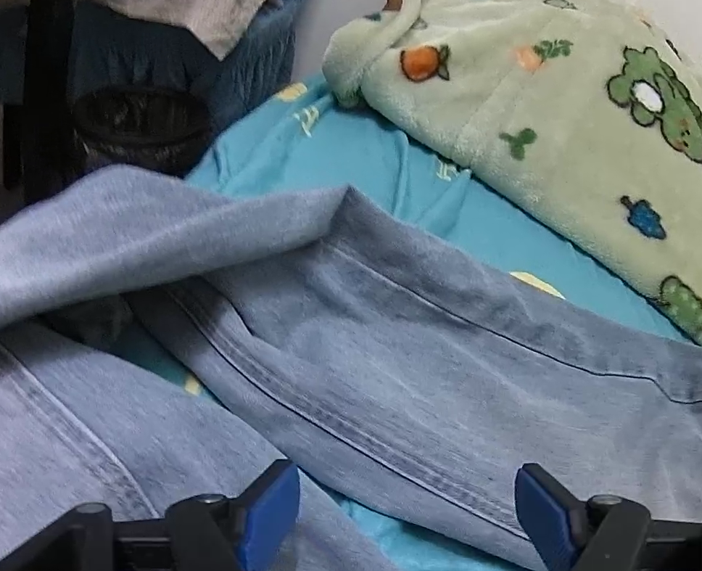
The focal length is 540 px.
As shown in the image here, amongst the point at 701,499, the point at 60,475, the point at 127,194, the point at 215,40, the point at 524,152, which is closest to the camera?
the point at 60,475

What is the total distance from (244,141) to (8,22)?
610mm

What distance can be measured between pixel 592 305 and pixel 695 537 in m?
0.404

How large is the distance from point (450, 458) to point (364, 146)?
0.387m

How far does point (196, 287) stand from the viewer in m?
0.255

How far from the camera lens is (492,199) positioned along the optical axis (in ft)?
1.790

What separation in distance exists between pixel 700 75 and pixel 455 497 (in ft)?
3.364

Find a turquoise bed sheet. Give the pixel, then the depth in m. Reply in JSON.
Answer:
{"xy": [324, 155], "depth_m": 0.507}

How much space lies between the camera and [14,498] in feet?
0.467

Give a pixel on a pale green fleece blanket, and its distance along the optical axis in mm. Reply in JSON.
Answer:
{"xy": [600, 141], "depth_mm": 540}

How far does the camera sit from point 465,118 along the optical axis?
0.551 metres

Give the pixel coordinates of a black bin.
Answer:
(143,126)

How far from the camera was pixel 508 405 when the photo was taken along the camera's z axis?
0.296 m

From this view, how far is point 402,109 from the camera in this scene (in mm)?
564

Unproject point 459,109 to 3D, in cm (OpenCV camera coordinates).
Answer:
(11.3, -19.3, 55.4)

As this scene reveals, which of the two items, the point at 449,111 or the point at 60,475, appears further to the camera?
the point at 449,111

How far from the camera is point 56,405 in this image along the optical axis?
0.164 meters

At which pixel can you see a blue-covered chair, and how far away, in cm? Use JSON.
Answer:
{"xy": [167, 48], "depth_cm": 76.6}

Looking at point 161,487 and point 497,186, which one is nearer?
point 161,487

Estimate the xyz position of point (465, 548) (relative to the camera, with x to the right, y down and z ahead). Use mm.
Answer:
(53, 125, 231)

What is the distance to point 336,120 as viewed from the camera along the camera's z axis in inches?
22.79
